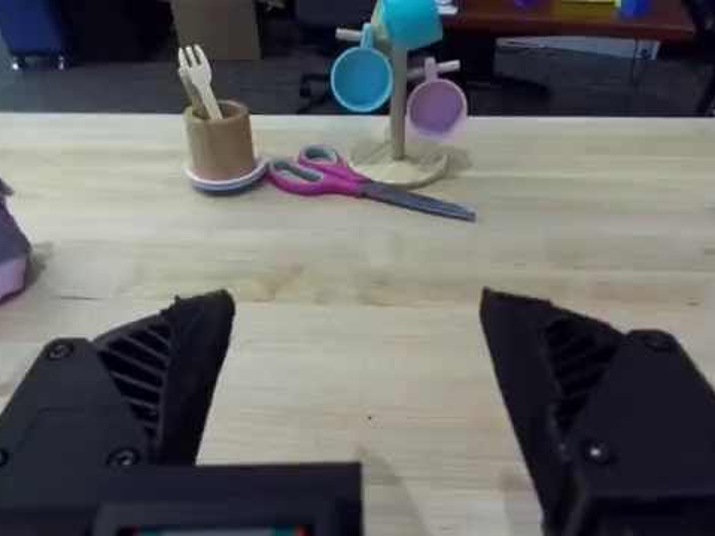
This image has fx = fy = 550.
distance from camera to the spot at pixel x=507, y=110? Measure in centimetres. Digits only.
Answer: 248
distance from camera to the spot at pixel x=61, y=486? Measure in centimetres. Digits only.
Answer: 10
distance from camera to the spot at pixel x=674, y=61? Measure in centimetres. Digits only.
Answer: 290
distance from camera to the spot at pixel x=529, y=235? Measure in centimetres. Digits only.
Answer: 46
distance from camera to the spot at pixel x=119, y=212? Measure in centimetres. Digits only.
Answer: 50
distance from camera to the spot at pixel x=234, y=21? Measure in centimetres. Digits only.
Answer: 298
